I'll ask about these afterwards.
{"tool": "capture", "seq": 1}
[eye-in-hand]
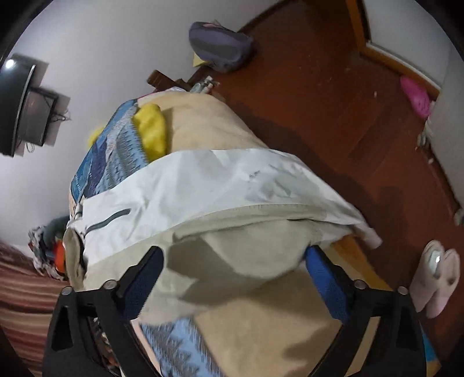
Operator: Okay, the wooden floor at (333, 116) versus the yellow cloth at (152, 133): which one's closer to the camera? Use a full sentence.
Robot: Between the wooden floor at (333, 116) and the yellow cloth at (152, 133), the one that comes first in depth is the yellow cloth.
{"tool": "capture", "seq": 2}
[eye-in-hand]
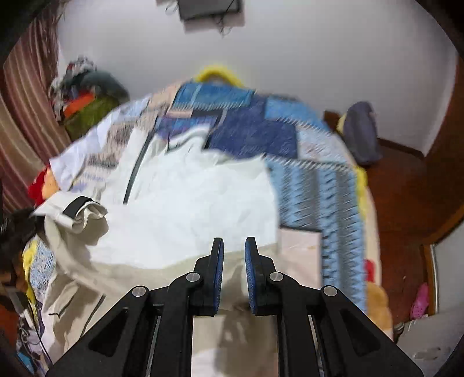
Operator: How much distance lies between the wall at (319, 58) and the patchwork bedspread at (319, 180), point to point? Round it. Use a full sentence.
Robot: Measured point to point, the wall at (319, 58) and the patchwork bedspread at (319, 180) are 116 cm apart.
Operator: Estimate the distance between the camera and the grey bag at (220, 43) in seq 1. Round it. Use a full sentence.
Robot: The depth of the grey bag at (220, 43) in seq 1 is 84 cm.
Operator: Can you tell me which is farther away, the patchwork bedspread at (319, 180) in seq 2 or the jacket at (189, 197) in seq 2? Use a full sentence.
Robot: Depth comparison of the patchwork bedspread at (319, 180) in seq 2 and the jacket at (189, 197) in seq 2: the farther is the patchwork bedspread.
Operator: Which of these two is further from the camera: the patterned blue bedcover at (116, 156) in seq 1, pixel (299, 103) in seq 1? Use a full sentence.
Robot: Of the patterned blue bedcover at (116, 156) in seq 1 and pixel (299, 103) in seq 1, the camera is farther from pixel (299, 103) in seq 1.
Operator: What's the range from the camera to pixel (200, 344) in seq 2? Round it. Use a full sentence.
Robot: Pixel (200, 344) in seq 2 appears at a camera distance of 15 cm.
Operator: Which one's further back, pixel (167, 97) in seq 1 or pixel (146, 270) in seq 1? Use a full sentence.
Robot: Of pixel (167, 97) in seq 1 and pixel (146, 270) in seq 1, the more distant from the viewpoint is pixel (167, 97) in seq 1.
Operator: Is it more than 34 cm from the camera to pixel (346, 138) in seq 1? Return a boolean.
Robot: true
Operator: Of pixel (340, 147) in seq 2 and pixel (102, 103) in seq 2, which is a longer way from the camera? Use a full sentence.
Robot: Between pixel (340, 147) in seq 2 and pixel (102, 103) in seq 2, the greater distance from the camera belongs to pixel (102, 103) in seq 2.
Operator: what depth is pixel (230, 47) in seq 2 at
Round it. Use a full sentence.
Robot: Along the camera's viewing axis, pixel (230, 47) in seq 2 is 92 cm out.
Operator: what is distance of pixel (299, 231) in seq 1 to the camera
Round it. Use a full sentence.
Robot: In camera coordinates, pixel (299, 231) in seq 1 has a depth of 11 cm.
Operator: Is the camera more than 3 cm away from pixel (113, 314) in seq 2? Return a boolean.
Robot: true
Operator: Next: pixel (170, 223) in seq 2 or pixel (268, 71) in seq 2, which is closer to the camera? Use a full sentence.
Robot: Between pixel (170, 223) in seq 2 and pixel (268, 71) in seq 2, the one more in the foreground is pixel (170, 223) in seq 2.
